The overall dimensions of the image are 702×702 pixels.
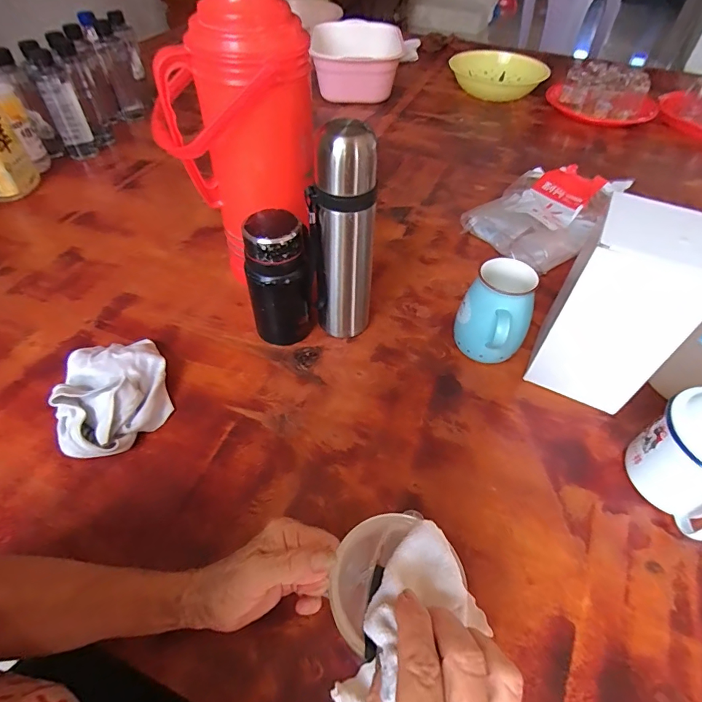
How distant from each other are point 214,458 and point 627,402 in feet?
1.506

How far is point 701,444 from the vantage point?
374 millimetres

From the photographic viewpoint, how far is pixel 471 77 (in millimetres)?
1163

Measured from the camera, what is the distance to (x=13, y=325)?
566 millimetres

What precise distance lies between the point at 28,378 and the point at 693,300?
27.32 inches

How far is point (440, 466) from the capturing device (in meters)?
0.446

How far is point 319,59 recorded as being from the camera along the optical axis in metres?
1.036

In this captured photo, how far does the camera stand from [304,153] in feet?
1.755

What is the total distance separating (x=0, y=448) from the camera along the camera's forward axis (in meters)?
0.454

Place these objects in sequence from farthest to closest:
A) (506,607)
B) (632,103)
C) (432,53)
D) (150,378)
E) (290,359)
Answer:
1. (432,53)
2. (632,103)
3. (290,359)
4. (150,378)
5. (506,607)

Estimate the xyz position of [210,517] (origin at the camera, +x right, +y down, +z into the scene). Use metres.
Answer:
(-0.134, 0.159, 0.410)

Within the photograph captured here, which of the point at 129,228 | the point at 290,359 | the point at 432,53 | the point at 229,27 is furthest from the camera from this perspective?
the point at 432,53

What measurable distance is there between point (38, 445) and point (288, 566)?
34.5 centimetres

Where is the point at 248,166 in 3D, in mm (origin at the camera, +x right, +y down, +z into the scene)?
(-122, -221, 514)

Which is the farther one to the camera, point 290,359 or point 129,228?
point 129,228

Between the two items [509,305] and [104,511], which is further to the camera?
[509,305]

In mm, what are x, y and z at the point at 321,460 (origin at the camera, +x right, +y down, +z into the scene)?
(-31, 114, 448)

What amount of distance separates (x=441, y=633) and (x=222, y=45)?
1.655 feet

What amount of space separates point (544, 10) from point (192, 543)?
2244 mm

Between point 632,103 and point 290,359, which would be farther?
point 632,103

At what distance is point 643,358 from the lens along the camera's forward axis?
1.402ft

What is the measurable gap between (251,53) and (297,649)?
528 millimetres

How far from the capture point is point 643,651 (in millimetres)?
346
